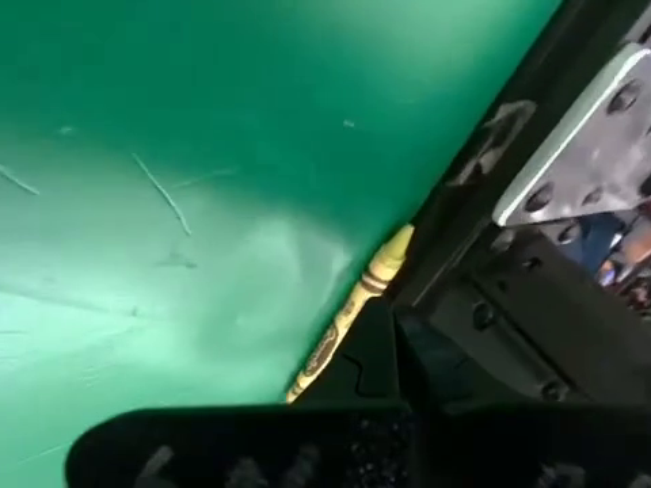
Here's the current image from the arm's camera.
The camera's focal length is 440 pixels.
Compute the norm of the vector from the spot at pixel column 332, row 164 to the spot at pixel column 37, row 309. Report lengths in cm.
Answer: 6.9
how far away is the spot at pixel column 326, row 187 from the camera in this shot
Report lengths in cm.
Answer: 11.0
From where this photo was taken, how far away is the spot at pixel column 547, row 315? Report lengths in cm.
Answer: 12.0
